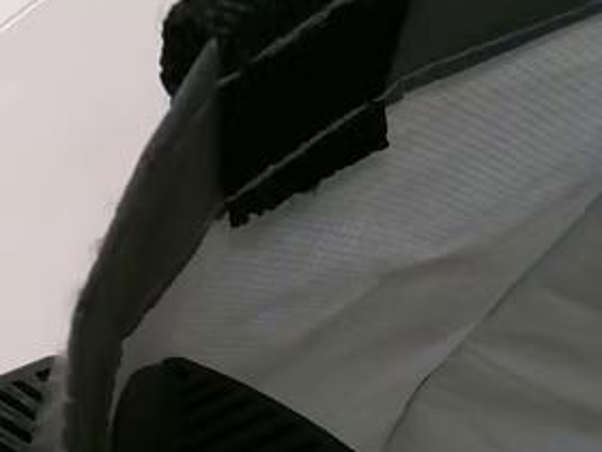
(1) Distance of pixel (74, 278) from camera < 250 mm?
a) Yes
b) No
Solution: b) No
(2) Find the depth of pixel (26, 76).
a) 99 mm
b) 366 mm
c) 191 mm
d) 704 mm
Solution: b) 366 mm
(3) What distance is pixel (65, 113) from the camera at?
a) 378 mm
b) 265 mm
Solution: a) 378 mm
